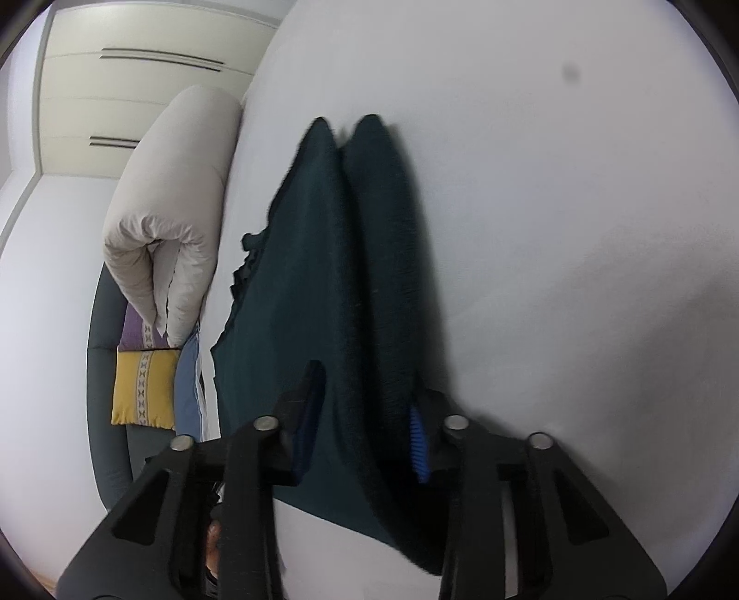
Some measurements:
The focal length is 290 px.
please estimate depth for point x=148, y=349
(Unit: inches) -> Around 51.9 in.
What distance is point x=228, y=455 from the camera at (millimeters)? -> Around 66 mm.
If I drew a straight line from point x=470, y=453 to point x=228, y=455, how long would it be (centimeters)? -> Around 6.9 cm.
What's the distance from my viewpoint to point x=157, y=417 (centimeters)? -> Around 117.2 cm.
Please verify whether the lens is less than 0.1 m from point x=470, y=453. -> Yes.
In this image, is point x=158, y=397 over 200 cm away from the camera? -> No.
